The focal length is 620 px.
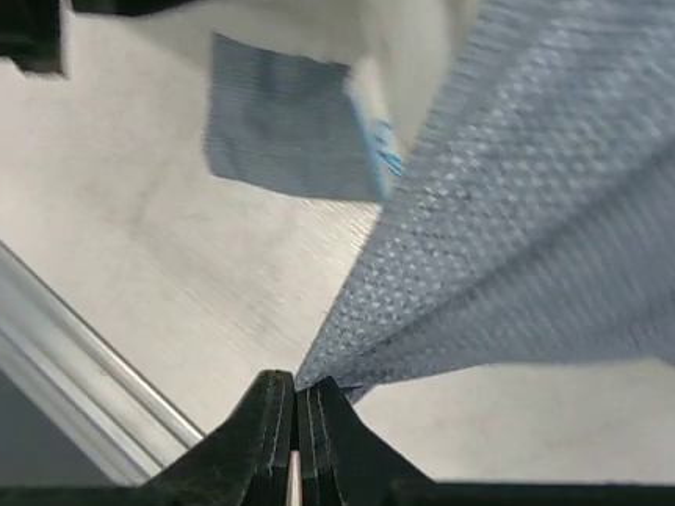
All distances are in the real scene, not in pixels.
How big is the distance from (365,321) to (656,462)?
0.243 m

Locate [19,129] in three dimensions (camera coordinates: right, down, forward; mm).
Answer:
(-216, -84, 411)

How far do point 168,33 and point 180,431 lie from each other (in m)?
0.251

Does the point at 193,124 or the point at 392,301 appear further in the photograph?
the point at 193,124

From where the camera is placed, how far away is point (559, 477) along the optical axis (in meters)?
0.318

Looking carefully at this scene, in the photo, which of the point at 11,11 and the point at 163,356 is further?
the point at 163,356

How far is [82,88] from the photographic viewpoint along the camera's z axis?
386mm

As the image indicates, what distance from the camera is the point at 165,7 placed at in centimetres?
15.0

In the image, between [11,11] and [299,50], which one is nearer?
[11,11]

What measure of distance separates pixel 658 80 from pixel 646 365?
176 mm

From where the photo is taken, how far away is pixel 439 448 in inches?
13.36

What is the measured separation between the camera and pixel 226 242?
1.203ft

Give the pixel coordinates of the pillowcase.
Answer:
(583, 160)

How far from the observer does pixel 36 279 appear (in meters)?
0.429

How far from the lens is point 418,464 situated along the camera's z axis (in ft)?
1.133

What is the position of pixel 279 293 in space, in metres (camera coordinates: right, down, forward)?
(-0.034, 0.024, 0.360)

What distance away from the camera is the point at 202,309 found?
0.381m

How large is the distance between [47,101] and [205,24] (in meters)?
0.130
